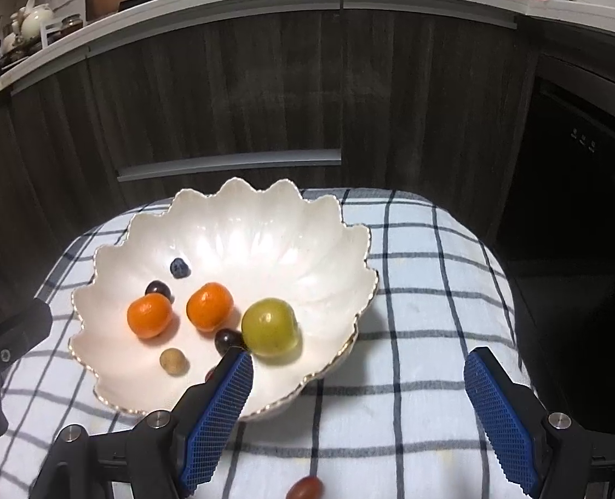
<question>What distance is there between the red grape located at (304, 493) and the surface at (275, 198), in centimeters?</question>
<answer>29.4 cm</answer>
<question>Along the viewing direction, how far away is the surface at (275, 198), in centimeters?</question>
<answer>37.7 cm</answer>
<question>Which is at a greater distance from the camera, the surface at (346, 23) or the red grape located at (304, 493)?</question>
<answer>The surface at (346, 23)</answer>
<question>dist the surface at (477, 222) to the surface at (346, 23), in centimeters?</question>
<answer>58.9 cm</answer>
